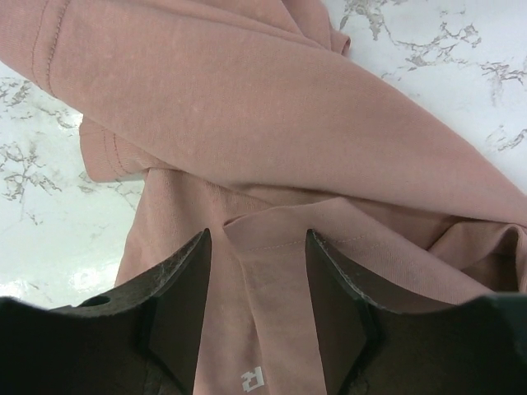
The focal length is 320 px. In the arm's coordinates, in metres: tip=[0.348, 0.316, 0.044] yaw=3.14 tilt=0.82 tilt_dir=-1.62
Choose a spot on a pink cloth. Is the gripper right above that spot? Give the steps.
Pink cloth: pixel (262, 139)
Going straight down, the gripper lands at: (257, 240)
Offset right in the image: about 0.002 m
Offset up in the image: about 0.047 m
Image right, in the arm's axes = (cos(yaw), sin(yaw)) = (cos(3.14), sin(3.14)) = (-1.000, 0.002)
Image up, in the arm's axes = (-sin(yaw), cos(yaw)) = (-0.002, -1.000)
Move = offset right * image right + offset up * image up = 0.002 * (-1.000, 0.002) + 0.047 * (-0.002, -1.000) = (-0.002, -0.047) m
Target = tip + move = (0.348, 0.316) + (-0.002, -0.047) = (0.346, 0.269) m
Length of the move = sqrt((-0.002)^2 + (-0.047)^2) = 0.047 m
Lined up (within 0.02 m)? 0.047 >= 0.02, so no
